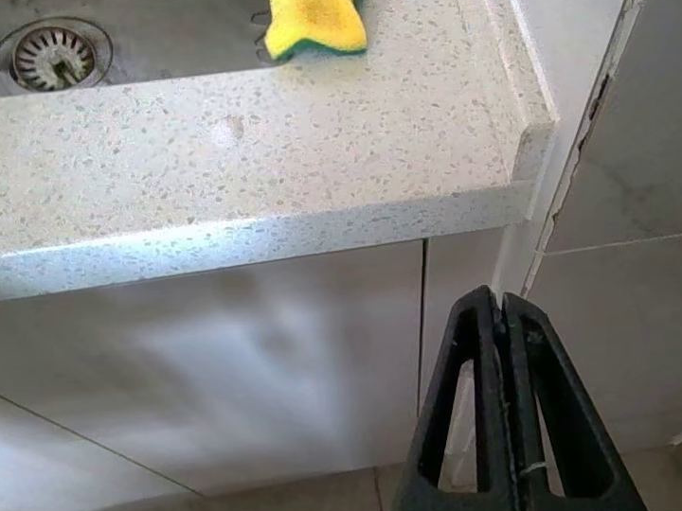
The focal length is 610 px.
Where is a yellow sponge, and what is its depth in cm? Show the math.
Pixel: (326, 27)
Edge pixels: (269, 26), (363, 26)
Size in the image = 363 - 269 = 94 px
Real size ≈ 5.4 cm
Distance from the camera = focal length × real size / size in the image = 610 × 5.4 / 94 = 35.0 cm
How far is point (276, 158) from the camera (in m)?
0.325
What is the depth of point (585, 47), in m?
0.253
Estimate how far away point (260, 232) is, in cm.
32.1
